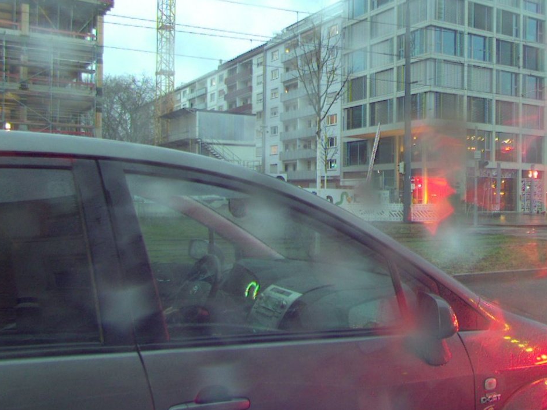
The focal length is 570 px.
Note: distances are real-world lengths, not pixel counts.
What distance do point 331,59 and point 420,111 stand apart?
4565 cm

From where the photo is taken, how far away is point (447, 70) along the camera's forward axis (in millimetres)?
56027

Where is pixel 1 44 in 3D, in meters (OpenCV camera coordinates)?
(-18.78, -10.63, 39.10)

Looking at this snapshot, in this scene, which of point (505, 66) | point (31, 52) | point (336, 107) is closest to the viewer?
point (31, 52)

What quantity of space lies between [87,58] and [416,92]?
31.3m

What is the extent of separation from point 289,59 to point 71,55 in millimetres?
39575

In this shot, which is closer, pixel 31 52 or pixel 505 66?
pixel 31 52

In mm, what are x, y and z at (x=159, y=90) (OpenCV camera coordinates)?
(-13066, -12700, 65207)

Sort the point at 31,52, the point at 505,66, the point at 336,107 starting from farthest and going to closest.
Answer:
1. the point at 336,107
2. the point at 505,66
3. the point at 31,52

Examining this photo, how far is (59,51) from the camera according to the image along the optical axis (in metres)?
44.4

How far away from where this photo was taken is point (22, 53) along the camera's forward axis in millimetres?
41155

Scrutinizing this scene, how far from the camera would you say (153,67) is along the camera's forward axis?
65.2 meters

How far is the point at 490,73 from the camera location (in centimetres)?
5898

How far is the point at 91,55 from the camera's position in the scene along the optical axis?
43.2 meters

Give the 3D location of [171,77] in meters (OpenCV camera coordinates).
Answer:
(-11.84, -14.18, 65.76)

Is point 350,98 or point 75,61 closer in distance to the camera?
point 75,61

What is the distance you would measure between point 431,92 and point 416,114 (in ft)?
8.30

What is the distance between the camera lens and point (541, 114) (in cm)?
6330

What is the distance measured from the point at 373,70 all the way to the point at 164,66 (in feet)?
78.1

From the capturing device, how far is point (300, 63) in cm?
1195

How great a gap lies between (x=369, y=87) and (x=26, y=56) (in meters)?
34.6

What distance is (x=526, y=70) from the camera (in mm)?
61719

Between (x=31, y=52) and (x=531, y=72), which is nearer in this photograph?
(x=31, y=52)
